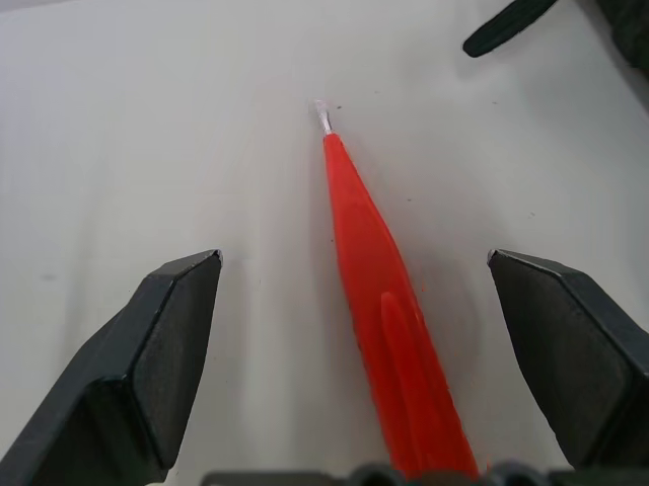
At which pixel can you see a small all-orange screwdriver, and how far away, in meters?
[375,274], 0.106 meters

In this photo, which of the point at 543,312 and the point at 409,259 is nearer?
the point at 543,312

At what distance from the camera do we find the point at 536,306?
80 millimetres

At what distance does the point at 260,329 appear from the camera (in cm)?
10.7

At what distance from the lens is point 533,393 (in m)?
0.08

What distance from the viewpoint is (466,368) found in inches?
3.84

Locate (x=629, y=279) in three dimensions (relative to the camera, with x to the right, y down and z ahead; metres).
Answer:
(0.081, 0.009, 0.105)

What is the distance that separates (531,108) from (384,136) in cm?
5.0

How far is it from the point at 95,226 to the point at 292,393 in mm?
83

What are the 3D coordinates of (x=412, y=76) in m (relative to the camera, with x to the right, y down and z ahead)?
(0.032, -0.062, 0.146)

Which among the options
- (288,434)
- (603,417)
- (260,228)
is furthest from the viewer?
(260,228)

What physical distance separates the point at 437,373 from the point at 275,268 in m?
0.05

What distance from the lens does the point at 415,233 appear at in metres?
0.12

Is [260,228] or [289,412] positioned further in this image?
[260,228]

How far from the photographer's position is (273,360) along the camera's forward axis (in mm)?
103

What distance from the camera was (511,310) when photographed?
0.295ft

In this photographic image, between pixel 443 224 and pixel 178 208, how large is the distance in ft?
0.27

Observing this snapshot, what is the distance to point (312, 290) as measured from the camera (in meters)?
0.11
